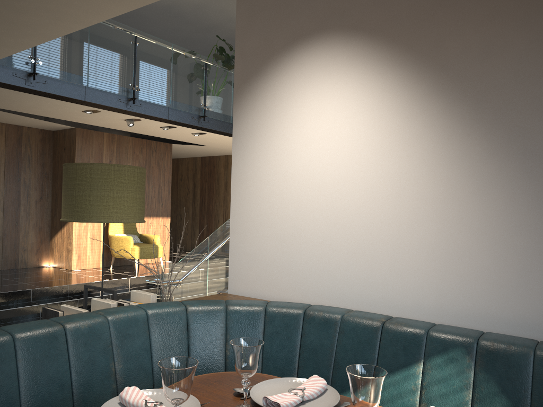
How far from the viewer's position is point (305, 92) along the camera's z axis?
2235 mm

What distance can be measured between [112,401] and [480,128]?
1559 mm

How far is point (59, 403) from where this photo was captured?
153 cm

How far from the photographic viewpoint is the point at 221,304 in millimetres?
2032

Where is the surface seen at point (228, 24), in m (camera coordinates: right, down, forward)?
(-1.06, -4.56, 11.57)

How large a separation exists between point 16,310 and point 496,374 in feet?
21.1

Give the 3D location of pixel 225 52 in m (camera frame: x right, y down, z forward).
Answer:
(-0.93, -3.16, 9.45)

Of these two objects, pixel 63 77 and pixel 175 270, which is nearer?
pixel 175 270

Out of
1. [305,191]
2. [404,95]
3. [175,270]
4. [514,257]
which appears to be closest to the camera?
[514,257]

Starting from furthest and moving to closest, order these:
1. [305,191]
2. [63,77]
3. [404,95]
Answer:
[63,77] → [305,191] → [404,95]

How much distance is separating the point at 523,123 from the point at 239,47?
1.45 meters

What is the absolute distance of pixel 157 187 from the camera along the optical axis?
34.2ft

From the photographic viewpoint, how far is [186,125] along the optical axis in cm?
820

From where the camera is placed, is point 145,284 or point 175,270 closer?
point 175,270

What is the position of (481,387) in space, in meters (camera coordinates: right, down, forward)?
(0.68, 0.58, 1.54)

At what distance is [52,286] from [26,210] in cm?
263

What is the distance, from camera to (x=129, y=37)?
7009 millimetres

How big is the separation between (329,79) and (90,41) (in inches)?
214

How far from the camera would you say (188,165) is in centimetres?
1354

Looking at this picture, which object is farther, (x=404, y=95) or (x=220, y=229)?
(x=220, y=229)

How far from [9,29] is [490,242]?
409 centimetres

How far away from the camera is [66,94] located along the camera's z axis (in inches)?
248

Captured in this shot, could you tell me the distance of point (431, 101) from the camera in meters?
1.88
